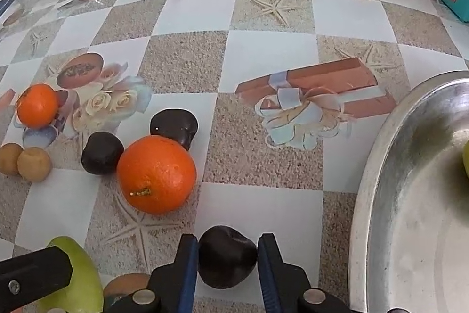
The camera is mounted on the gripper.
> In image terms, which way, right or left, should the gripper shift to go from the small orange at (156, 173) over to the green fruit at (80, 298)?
left
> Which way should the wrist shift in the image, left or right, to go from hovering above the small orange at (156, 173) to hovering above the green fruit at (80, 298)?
left
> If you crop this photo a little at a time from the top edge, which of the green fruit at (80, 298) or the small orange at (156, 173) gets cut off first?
the small orange
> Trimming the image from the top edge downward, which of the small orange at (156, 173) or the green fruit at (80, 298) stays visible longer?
the green fruit
